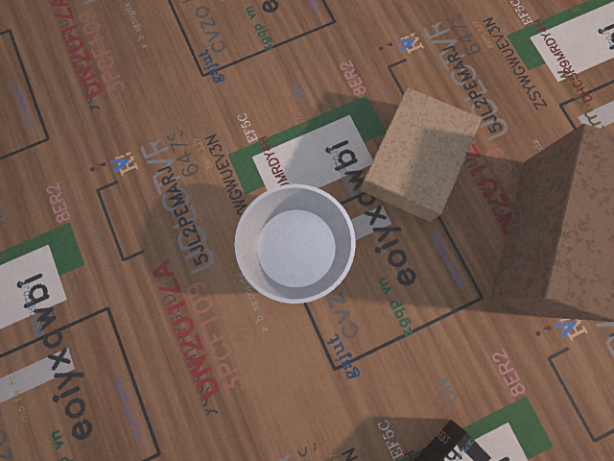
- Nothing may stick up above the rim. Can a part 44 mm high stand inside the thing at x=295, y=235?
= No.
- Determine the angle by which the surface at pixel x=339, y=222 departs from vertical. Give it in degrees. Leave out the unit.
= 17
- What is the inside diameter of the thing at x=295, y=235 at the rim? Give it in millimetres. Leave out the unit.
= 79
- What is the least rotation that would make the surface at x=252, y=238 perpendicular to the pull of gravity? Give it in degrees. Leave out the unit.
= 69
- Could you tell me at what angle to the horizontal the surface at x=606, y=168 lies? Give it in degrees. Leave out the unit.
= 0
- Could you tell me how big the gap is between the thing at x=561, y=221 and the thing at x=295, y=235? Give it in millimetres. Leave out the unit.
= 111
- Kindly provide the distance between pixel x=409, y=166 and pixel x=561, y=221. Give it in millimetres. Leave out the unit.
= 103
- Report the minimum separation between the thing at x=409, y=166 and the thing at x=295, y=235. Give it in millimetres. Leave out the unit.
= 28
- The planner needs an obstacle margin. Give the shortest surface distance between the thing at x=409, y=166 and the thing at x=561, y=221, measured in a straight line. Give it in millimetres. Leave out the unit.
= 51
